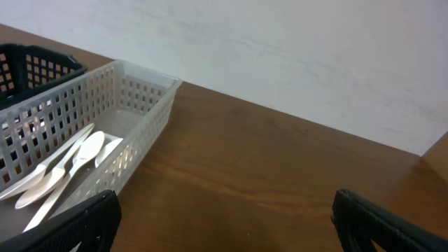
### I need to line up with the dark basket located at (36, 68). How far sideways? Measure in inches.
The horizontal offset in the image from the tool tip to the dark basket located at (36, 68) is 12.2 in to the left.

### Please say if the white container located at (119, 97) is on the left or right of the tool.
To center on the white container located at (119, 97), the arm must translate left.

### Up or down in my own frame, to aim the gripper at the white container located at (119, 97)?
For pointing at the white container located at (119, 97), the required vertical shift in the end effector's frame is down.

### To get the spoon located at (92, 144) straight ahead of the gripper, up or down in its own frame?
To aim directly at the spoon located at (92, 144), the end effector must shift, in its own frame, down.

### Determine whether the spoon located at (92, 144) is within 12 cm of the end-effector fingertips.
No.

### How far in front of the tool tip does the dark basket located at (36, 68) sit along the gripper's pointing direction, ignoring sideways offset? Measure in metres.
In the pointing direction, the distance still to close between the jaws and the dark basket located at (36, 68) is 0.304 m.

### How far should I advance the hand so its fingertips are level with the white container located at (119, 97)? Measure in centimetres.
Only counting the approach direction, the white container located at (119, 97) is forward of the fingertip plane by 32.6 cm.

